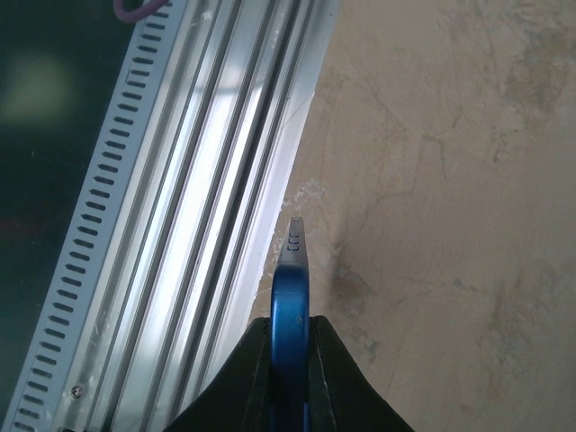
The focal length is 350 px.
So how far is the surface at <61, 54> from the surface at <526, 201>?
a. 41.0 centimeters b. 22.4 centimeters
a
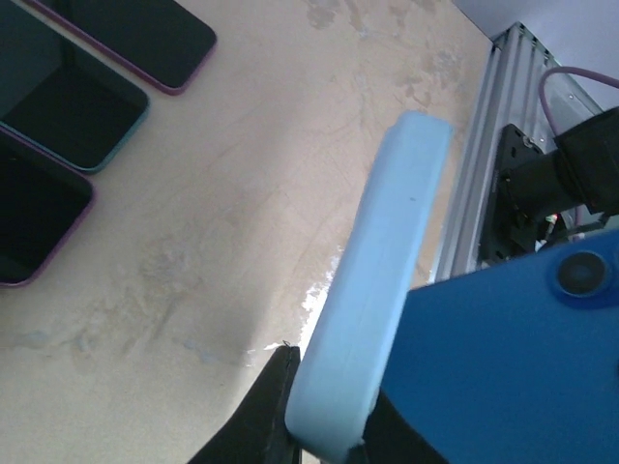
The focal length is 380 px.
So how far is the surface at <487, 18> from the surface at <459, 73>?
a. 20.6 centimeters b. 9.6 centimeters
a
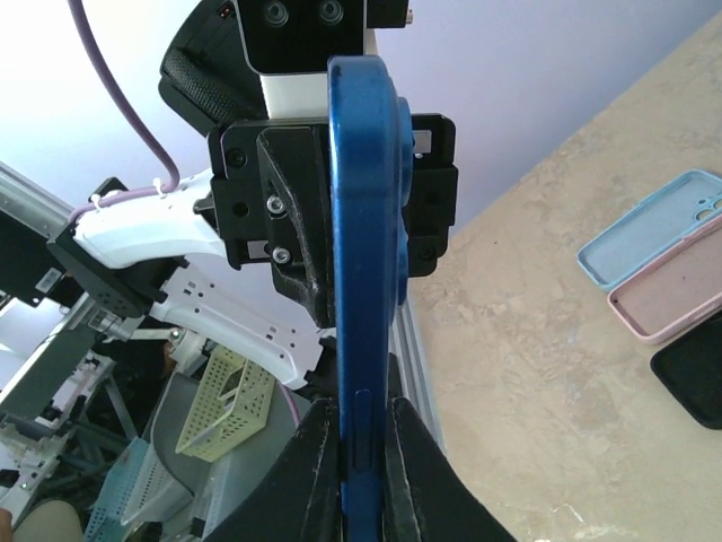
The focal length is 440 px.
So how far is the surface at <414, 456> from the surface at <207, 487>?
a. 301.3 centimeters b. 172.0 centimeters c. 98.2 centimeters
c
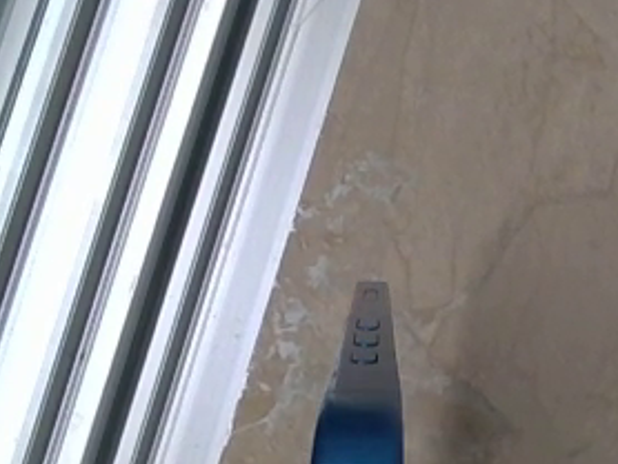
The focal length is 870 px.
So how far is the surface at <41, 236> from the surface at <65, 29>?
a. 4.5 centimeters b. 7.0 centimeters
b
